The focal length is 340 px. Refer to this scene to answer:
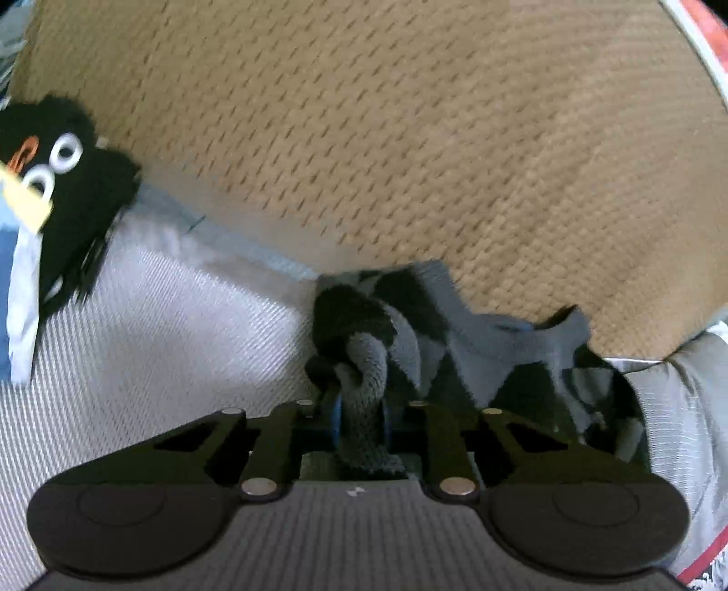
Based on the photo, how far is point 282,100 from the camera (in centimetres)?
22.0

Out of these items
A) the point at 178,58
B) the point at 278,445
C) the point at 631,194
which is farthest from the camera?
the point at 631,194

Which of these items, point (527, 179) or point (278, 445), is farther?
point (527, 179)

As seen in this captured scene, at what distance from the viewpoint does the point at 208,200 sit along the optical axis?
0.822 feet

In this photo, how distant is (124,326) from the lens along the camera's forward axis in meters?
0.17

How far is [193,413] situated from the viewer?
16.5 cm

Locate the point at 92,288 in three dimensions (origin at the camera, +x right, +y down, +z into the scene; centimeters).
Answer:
(-17.6, -1.1, 17.2)

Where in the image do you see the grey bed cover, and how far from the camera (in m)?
(150,328), 0.180 m

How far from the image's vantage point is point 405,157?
247 mm

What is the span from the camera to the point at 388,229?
0.28m

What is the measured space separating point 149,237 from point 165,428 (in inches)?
5.59

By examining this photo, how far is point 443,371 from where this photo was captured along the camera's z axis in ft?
0.75

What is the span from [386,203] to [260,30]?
17.7 centimetres

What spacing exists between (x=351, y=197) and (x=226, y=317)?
139mm

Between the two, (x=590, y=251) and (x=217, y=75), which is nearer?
(x=217, y=75)

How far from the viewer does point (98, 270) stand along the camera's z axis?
0.578 feet

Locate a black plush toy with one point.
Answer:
[59, 204]

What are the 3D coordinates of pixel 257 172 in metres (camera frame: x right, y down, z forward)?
(-0.084, -0.108, 0.253)

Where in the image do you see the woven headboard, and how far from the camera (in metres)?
[409,136], 0.236 metres

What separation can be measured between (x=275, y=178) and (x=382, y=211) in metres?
0.09
